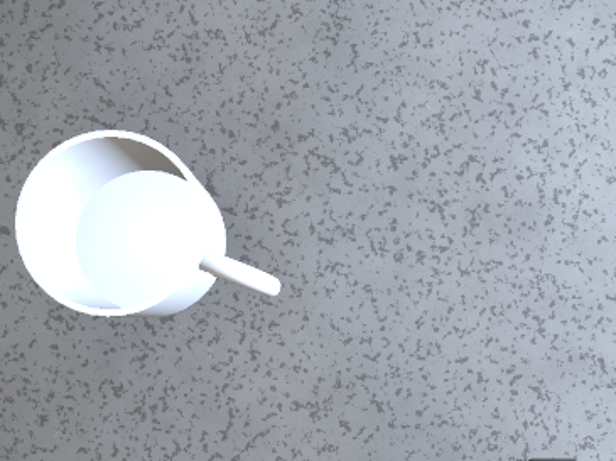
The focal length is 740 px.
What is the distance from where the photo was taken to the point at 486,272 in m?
0.40

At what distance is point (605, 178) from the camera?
0.41 meters

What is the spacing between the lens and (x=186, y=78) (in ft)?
1.37

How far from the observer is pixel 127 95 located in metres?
0.42

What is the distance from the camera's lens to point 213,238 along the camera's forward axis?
35.8 cm

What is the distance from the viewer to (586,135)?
1.345 feet

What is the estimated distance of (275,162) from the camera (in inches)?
16.14

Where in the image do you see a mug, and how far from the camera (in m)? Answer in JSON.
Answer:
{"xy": [124, 230], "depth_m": 0.402}

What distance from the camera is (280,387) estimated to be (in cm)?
39.4
